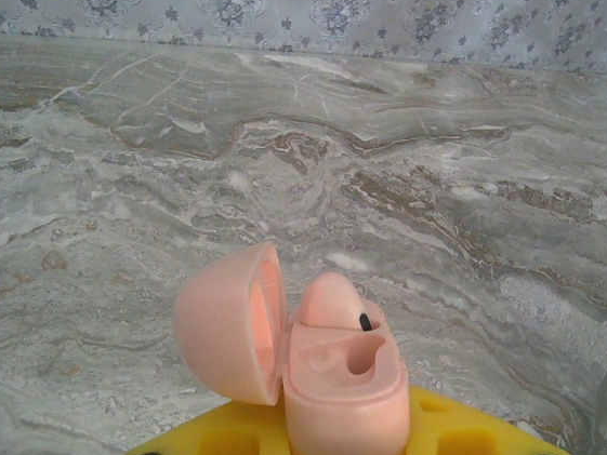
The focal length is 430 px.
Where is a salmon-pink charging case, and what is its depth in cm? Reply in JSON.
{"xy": [341, 371], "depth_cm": 6.8}
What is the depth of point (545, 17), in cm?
54.6
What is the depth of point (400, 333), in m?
0.315
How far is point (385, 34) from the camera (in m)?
0.498
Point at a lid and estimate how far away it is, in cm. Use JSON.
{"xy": [231, 310], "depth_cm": 6.4}
